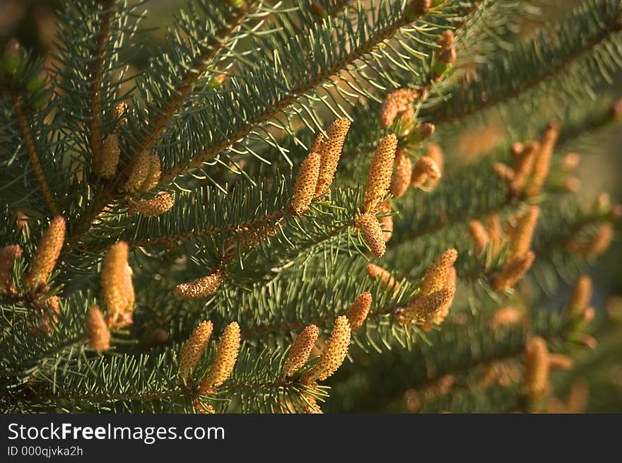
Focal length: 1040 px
The small cone on branch at <117, 285> has a width of 1 cm.
The small cone on branch at <117, 285> appears at a camera distance of 35 cm.
In real life, the small cone on branch at <117, 285> is about 3 cm long.
Between the pine branch at <33, 155> and the conifer branch at <287, 99>, the distance is 9 cm.
